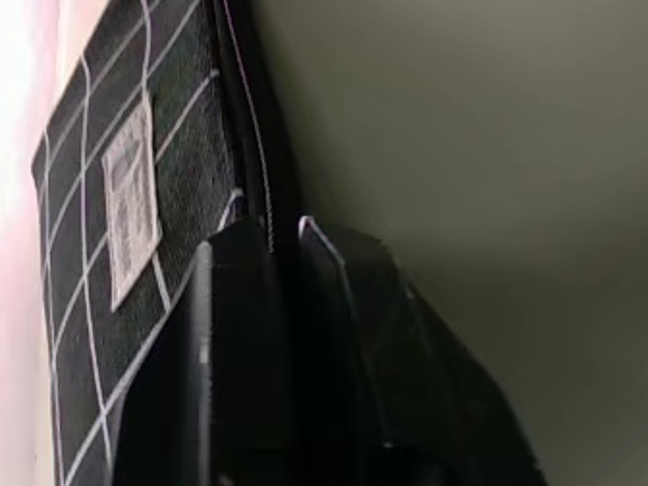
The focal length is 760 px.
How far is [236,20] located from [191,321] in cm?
7.8

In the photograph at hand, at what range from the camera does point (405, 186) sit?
0.331 ft

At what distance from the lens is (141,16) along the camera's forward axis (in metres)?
0.161

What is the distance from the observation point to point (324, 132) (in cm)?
11.2

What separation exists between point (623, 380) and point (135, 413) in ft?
0.155

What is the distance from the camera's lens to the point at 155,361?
73 mm

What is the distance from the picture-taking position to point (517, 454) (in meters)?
0.069

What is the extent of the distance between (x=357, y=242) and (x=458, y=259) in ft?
0.040

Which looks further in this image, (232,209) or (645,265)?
(232,209)

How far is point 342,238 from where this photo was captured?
91 mm

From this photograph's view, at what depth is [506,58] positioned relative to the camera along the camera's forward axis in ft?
0.307

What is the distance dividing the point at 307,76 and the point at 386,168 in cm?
2.4

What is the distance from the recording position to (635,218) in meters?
0.081

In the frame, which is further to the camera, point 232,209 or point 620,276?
point 232,209

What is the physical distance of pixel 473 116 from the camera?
0.095 meters

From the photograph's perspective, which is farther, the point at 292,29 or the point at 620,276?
the point at 292,29

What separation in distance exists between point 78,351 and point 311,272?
0.275 feet

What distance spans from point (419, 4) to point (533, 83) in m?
0.023

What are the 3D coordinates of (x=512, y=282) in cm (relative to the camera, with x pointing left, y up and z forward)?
(-2.0, -0.4, 8.7)

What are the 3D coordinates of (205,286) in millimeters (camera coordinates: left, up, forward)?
(13, -5, 79)

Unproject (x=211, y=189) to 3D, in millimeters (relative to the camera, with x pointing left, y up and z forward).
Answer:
(18, 8, 120)
